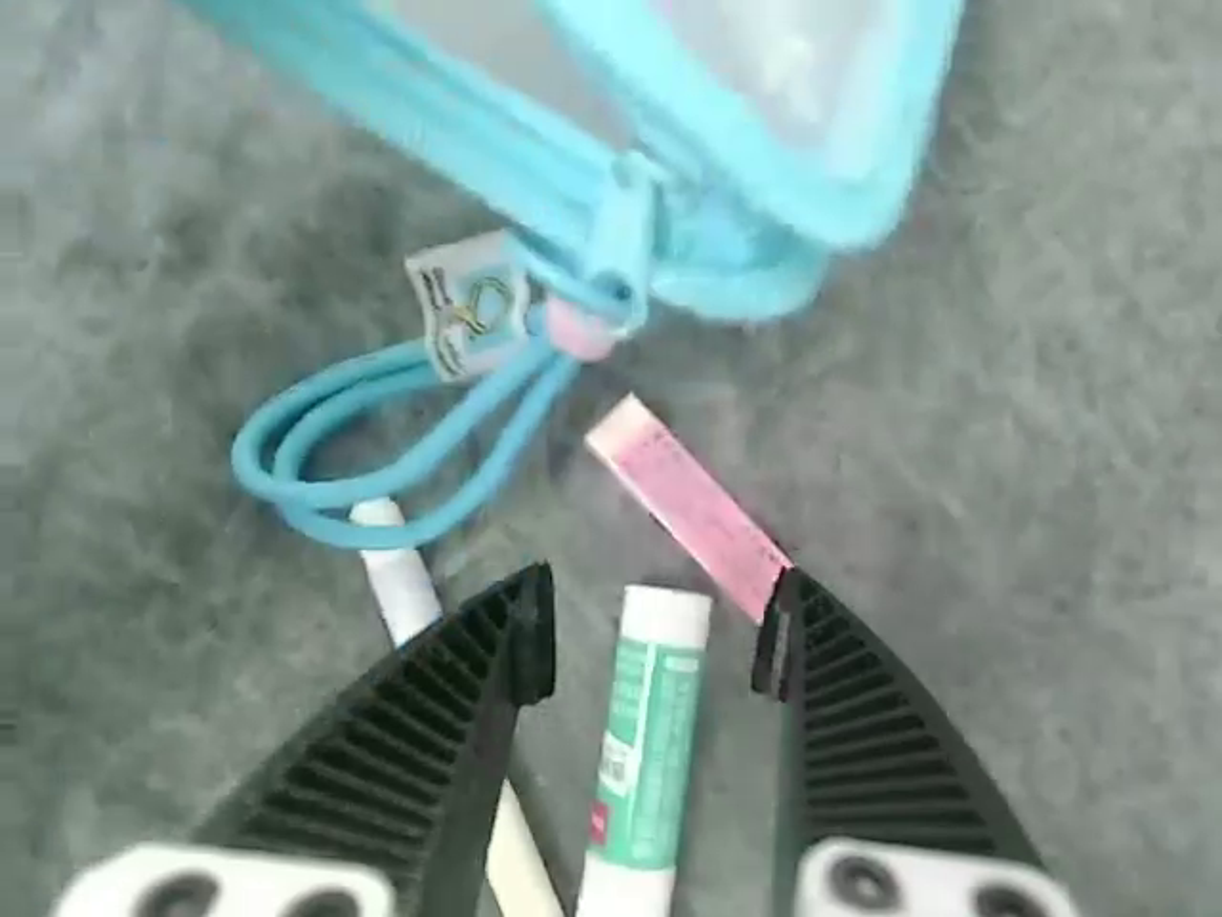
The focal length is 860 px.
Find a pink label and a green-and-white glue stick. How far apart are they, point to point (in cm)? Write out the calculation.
Pink label: pixel (688, 501), depth ≈ 20.3 cm
Green-and-white glue stick: pixel (640, 755), depth ≈ 18.9 cm
Difference in the image plane ≈ 5.6 cm
Depth difference = 20.3 - 18.9 = 1.4 cm
Distance = √(difference in the image plane² + depth difference²) = √(5.6² + 1.4²) = 5.8 cm
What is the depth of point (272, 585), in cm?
19.9
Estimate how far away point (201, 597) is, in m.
0.198
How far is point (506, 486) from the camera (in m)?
0.206
